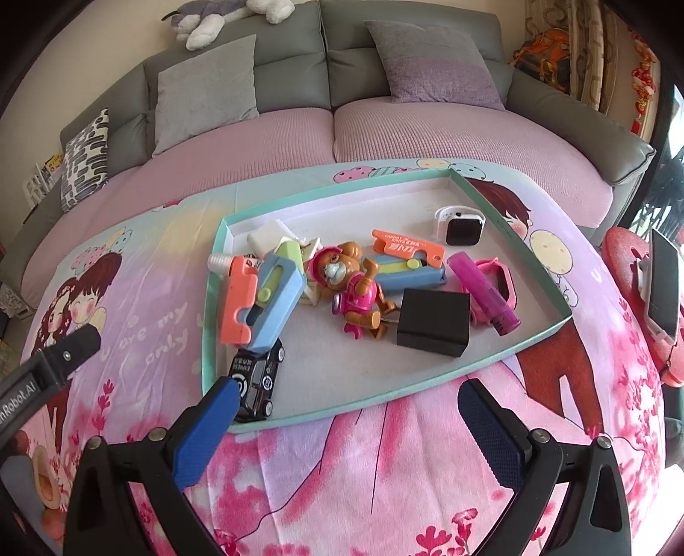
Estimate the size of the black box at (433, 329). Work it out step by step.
True span ≈ 4.4 cm
Edges: (429, 351), (441, 291)
Span in the image = √((441 - 429)² + (351 - 291)²) = 61 px
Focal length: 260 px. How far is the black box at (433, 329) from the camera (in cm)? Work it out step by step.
Depth = focal length × true span / span in the image = 260 × 4.4 / 61 = 18.8 cm
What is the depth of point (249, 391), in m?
0.159
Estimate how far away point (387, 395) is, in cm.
14.8
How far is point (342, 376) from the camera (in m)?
0.186
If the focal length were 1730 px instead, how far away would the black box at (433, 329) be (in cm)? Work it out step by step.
Depth = focal length × true span / span in the image = 1730 × 4.4 / 61 = 124.8 cm
